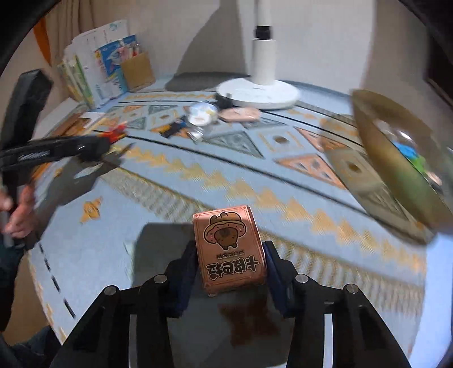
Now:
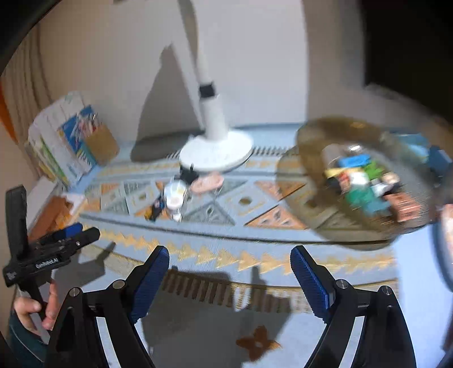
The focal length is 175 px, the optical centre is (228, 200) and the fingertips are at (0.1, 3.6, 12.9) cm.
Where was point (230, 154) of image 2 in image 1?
[272, 96]
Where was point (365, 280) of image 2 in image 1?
[398, 276]
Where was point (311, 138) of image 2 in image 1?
[365, 105]
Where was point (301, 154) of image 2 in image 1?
[353, 116]
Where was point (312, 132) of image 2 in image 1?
[367, 102]
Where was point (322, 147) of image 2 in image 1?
[374, 117]
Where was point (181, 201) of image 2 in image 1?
[207, 120]
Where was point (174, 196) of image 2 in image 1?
[201, 116]
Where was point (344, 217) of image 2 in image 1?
[387, 196]
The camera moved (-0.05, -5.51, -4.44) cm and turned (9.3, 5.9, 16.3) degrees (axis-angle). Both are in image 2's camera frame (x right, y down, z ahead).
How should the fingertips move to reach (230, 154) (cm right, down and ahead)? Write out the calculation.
Same point in image 1: (272, 96)
Lens distortion: too large to triangulate
Estimated depth ≈ 32.6 cm
Right of the camera ≈ 0.3 cm
Down from the camera ≈ -8.8 cm
Offset = (right, down, depth) - fingertips = (0.3, -8.8, 32.6) - (0.1, 3.6, 12.9) = (0.2, -12.4, 19.7) cm
Is that point where the fingertips would close? no
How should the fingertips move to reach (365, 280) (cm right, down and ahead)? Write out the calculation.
Same point in image 1: (398, 276)
Lens distortion: too large to triangulate
Estimated depth ≈ 14.4 cm
Right of the camera ≈ 16.5 cm
Down from the camera ≈ 9.6 cm
Offset = (right, down, depth) - fingertips = (16.5, 9.6, 14.4) - (0.1, 3.6, 12.9) = (16.4, 6.0, 1.5) cm
Is that point where the fingertips would close? no
